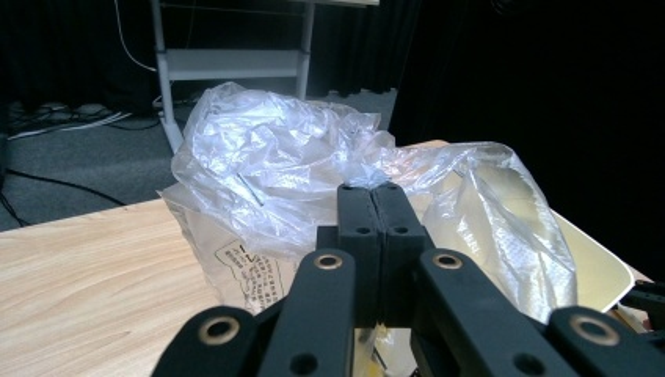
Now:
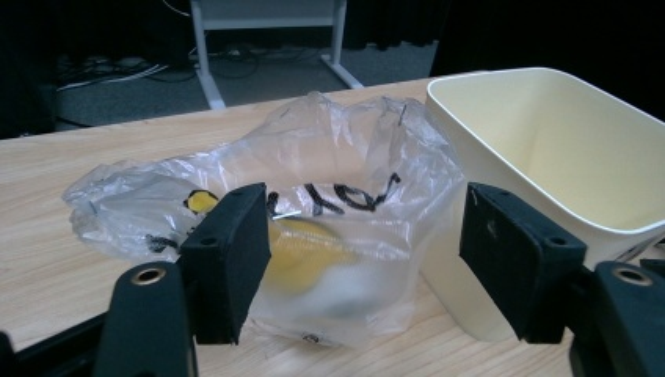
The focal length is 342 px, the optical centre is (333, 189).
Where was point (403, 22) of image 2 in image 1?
[362, 72]
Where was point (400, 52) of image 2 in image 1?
[361, 99]
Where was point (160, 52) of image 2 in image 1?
[123, 100]
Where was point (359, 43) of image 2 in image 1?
[322, 91]
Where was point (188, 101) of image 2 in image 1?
[152, 150]
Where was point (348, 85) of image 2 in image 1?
hidden
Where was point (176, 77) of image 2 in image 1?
[139, 125]
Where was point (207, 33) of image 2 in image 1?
[173, 83]
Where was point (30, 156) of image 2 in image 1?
[7, 254]
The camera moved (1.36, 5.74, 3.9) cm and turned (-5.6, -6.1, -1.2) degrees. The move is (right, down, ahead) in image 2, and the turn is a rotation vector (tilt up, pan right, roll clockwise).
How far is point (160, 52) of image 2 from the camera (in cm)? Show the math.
In image 1: (123, 100)
Lens distortion: small
Corrected for the turn = (123, 100) rotated by (5.6, 6.1, 1.2) degrees = (167, 66)
Disparity in y = 66 - 52 = 14 px
Pixels from centre = 66 - 189 = -123 px
Depth = (focal length * move down - pixels from centre * move ahead) / disparity = (342 * 5.74 - (-123) * 3.9) / 14 = (1963.08 - (-479.7)) / 14 = 2442.78 / 14 = 174.5 cm
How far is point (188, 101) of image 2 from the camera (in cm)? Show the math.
In image 1: (152, 150)
Lens distortion: small
Corrected for the turn = (152, 150) rotated by (5.6, 6.1, 1.2) degrees = (195, 115)
Disparity in y = 115 - 101 = 14 px
Pixels from centre = 115 - 189 = -74 px
Depth = (focal length * move down - pixels from centre * move ahead) / disparity = (342 * 5.74 - (-74) * 3.9) / 14 = (1963.08 - (-288.6)) / 14 = 2251.68 / 14 = 160.8 cm
